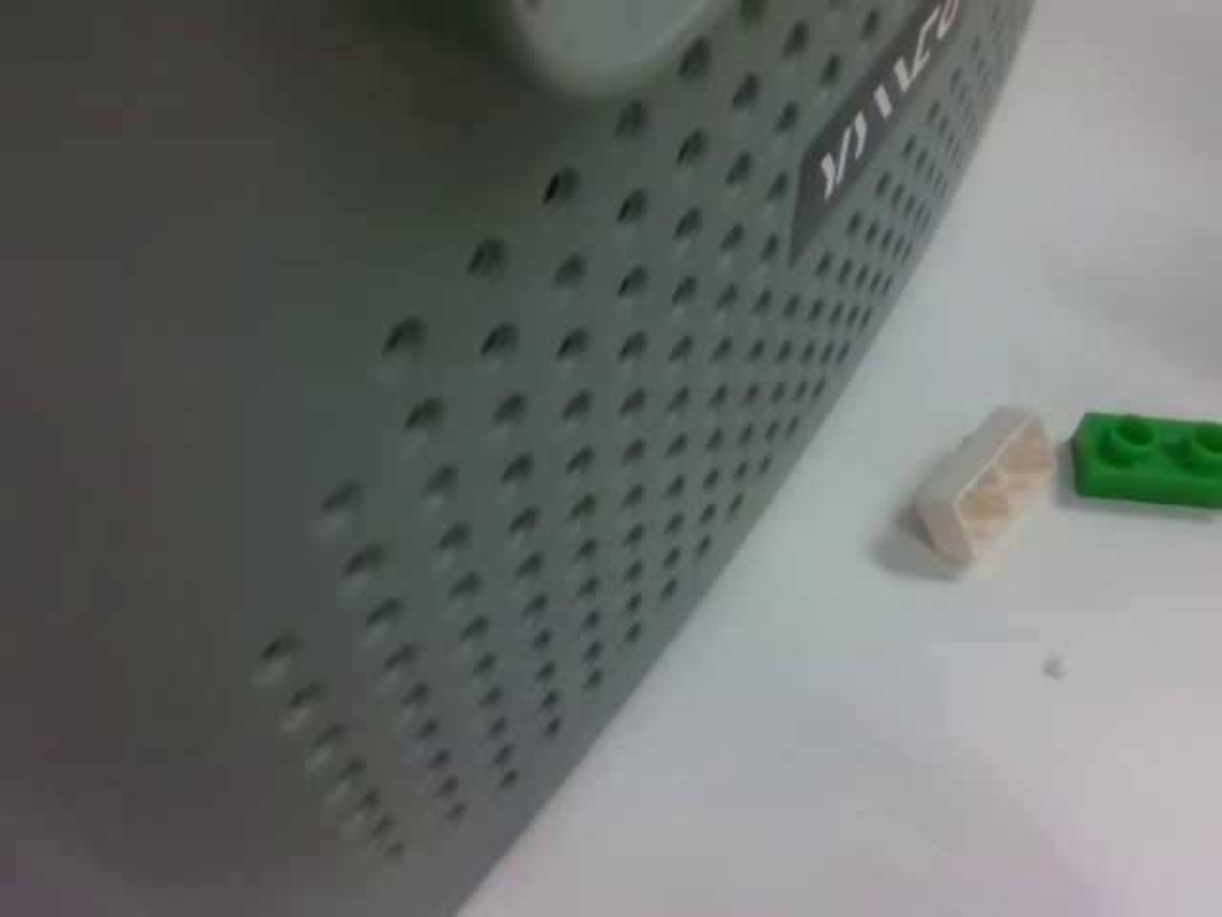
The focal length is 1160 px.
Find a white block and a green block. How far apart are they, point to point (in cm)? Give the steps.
White block: pixel (984, 490), depth ≈ 23.5 cm
Green block: pixel (1144, 459), depth ≈ 24.3 cm
Offset in the image plane ≈ 3.6 cm
Depth offset = 24.3 − 23.5 = 0.8 cm
Distance = √(offset in the image plane² + depth offset²) = √(3.6² + 0.8²) = 3.7 cm
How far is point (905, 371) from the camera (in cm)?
26.7
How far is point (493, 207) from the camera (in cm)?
9.0
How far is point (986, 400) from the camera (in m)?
0.263
